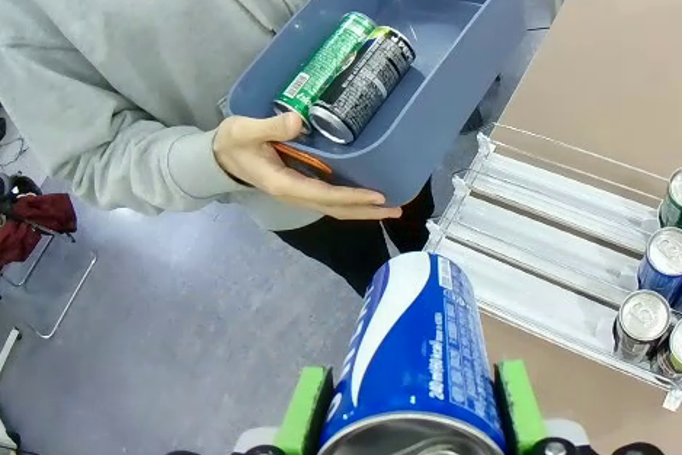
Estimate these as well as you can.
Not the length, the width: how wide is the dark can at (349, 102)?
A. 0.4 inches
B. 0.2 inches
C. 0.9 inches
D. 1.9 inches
D
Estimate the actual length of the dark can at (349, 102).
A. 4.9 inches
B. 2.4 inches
A
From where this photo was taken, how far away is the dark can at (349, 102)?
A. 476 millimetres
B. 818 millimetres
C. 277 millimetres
A
